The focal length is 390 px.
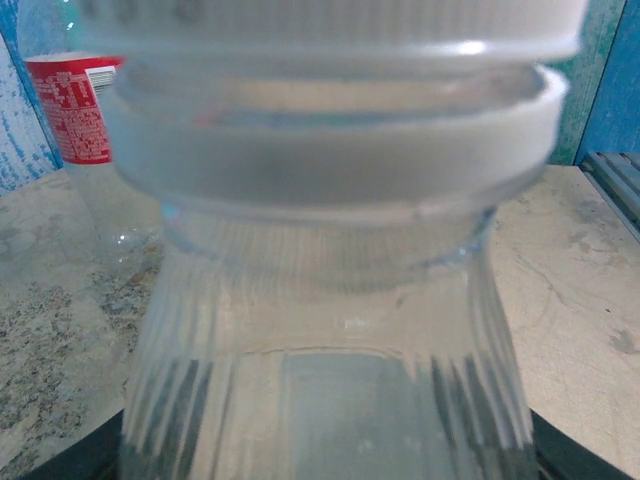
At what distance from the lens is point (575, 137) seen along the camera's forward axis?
549 millimetres

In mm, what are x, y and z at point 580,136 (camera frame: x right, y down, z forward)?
(366, -147, 546)

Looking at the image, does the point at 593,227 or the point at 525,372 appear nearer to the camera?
the point at 525,372

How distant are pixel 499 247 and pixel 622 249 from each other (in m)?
0.106

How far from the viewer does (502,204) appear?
0.422 metres

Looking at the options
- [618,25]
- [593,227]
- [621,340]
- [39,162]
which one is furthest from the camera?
[39,162]

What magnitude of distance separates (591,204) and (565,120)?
18.6cm

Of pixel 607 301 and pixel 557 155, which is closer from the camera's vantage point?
pixel 607 301

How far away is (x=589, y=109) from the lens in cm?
52.6

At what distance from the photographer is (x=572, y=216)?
15.51 inches

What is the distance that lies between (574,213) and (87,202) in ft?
1.480

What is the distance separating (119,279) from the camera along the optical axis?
1.077ft

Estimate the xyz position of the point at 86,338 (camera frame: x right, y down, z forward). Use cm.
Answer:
(-16.4, 6.8, 26.9)

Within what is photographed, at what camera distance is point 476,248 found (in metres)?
0.352

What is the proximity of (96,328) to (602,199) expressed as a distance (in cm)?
50.4

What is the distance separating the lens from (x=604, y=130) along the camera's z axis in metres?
0.536

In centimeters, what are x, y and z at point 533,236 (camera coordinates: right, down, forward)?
(19.9, -0.4, 36.5)

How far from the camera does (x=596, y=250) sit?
0.342m

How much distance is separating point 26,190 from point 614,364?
63.2 centimetres

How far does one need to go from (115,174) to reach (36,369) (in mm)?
138

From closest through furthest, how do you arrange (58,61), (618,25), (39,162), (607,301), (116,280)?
1. (58,61)
2. (607,301)
3. (116,280)
4. (618,25)
5. (39,162)

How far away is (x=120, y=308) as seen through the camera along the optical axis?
0.972 ft
